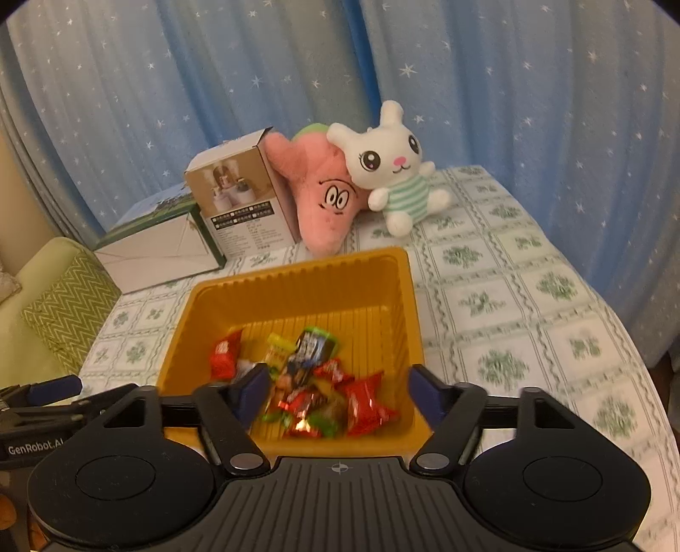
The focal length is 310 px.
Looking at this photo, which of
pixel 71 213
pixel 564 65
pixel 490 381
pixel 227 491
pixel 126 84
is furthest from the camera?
pixel 71 213

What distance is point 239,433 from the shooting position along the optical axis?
0.067m

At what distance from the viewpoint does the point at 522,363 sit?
10.59 inches

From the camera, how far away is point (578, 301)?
0.290m

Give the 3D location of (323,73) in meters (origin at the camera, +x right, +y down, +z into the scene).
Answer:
(-0.030, -0.405, 0.482)

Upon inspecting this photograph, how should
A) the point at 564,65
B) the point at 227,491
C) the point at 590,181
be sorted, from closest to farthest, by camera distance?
1. the point at 227,491
2. the point at 564,65
3. the point at 590,181

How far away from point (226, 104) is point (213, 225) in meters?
0.394

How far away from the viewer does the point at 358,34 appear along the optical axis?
43.0 centimetres

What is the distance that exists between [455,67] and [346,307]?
0.476 m

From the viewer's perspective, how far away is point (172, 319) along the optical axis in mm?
457

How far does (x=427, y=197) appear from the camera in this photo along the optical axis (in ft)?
1.436

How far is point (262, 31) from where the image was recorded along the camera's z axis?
1.559ft

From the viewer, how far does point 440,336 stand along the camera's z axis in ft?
1.046

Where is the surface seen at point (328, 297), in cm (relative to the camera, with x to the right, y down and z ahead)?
(-1.2, 0.3, 36.3)

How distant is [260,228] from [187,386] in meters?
0.277

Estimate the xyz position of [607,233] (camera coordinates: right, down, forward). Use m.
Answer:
(0.675, -0.152, 0.578)

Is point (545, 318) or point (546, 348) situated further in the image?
point (545, 318)

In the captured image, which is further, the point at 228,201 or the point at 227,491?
the point at 228,201

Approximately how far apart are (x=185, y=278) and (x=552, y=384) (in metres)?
0.578

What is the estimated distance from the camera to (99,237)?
1.087m

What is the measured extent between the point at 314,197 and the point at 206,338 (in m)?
0.251

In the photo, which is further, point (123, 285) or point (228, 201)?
point (123, 285)

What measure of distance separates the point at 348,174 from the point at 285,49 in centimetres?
35.1
